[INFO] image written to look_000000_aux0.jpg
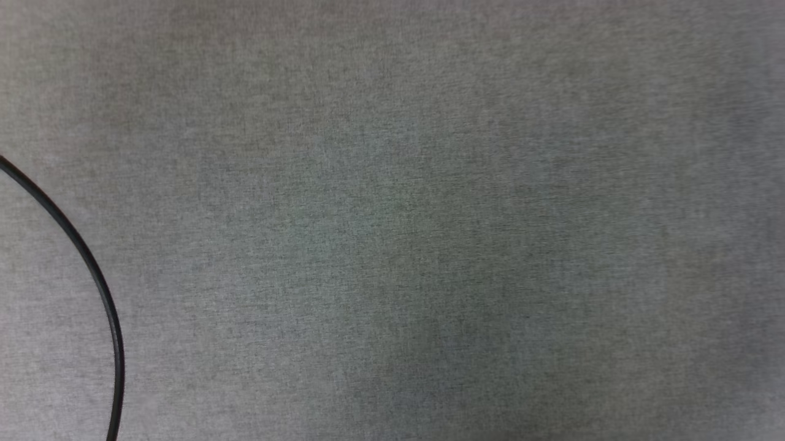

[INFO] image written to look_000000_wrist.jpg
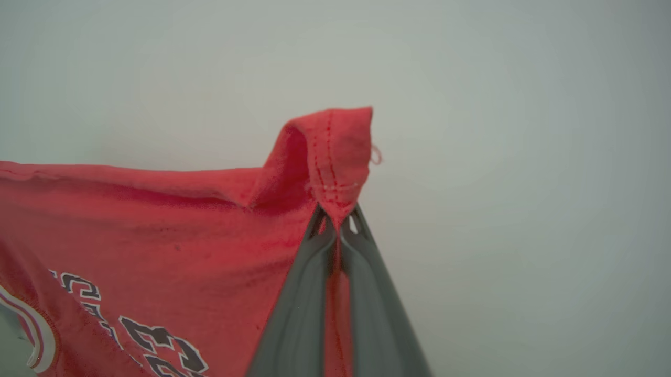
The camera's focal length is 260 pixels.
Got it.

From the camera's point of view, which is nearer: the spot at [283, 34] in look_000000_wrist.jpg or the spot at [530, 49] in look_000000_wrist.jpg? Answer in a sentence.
Measured from the camera, the closer of the spot at [283, 34] in look_000000_wrist.jpg and the spot at [530, 49] in look_000000_wrist.jpg is the spot at [530, 49] in look_000000_wrist.jpg.
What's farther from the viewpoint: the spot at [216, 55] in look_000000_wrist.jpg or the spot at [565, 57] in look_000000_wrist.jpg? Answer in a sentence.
Comparing the spot at [216, 55] in look_000000_wrist.jpg with the spot at [565, 57] in look_000000_wrist.jpg, the object at greater depth is the spot at [216, 55] in look_000000_wrist.jpg.
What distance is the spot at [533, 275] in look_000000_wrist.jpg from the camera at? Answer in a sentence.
From the look of it, the spot at [533, 275] in look_000000_wrist.jpg is 0.281 metres from the camera.
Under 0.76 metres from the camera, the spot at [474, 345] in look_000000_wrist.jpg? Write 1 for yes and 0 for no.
1
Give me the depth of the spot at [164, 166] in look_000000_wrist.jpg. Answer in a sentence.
The distance from the camera to the spot at [164, 166] in look_000000_wrist.jpg is 0.325 metres.
